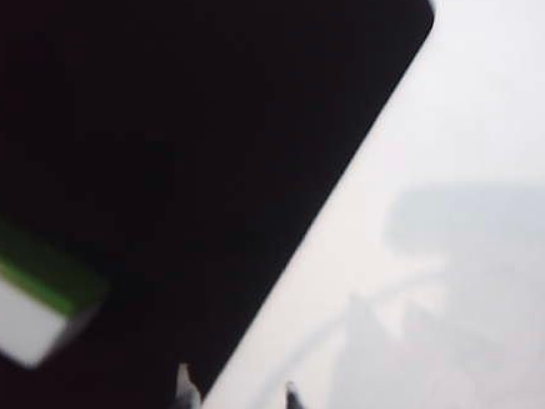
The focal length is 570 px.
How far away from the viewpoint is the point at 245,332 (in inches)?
8.25

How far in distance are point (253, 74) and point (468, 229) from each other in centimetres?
10.0

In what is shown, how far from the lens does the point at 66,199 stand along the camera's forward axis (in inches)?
8.17

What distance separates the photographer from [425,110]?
8.42 inches

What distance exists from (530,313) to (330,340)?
0.076m

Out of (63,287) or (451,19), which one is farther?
(451,19)

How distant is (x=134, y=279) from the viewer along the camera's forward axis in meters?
0.208

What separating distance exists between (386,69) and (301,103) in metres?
0.035

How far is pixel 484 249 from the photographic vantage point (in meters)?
0.214

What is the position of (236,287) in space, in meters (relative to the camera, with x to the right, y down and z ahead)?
(-0.013, 0.030, 0.209)

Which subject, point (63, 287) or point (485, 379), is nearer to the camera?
point (63, 287)

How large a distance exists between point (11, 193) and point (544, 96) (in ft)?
0.661

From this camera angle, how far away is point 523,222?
0.214 metres

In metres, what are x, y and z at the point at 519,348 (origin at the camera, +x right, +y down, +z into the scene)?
(0.092, 0.054, 0.214)

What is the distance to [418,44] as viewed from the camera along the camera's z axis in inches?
8.31

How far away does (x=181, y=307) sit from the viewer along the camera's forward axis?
208 millimetres

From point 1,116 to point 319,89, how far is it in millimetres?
115

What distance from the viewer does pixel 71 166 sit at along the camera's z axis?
208 millimetres

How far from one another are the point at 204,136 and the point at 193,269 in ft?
0.159

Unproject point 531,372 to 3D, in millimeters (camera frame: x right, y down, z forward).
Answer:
(97, 62, 215)
